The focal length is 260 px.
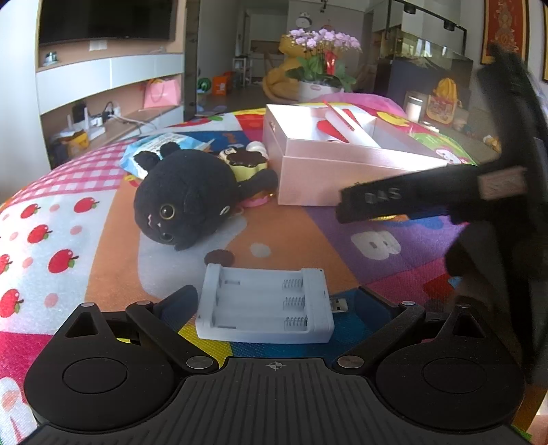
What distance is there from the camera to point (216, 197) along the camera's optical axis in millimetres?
173

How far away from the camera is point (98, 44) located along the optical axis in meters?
0.96

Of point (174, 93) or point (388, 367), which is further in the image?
point (174, 93)

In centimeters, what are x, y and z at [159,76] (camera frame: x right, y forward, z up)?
(-89.8, 159.7, 116.3)

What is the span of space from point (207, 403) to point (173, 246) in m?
0.16

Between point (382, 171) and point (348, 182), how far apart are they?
0.04 meters

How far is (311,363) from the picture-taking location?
6.0 cm

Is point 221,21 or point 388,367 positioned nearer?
point 388,367

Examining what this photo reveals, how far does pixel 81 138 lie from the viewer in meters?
1.02

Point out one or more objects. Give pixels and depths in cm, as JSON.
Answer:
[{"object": "black plush cat", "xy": [185, 195], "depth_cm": 15.6}, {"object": "white battery holder", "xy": [265, 308], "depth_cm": 13.3}]

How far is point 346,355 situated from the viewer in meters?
0.06

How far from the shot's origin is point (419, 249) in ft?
0.70

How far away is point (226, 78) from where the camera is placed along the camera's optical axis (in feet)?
12.44

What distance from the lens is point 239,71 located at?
4.68 metres

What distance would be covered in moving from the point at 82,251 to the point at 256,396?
0.667 ft

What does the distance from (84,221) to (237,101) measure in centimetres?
354.0

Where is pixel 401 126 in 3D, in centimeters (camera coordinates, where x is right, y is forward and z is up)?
(35.2, 61.3, 27.8)

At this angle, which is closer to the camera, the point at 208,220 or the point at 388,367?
the point at 388,367
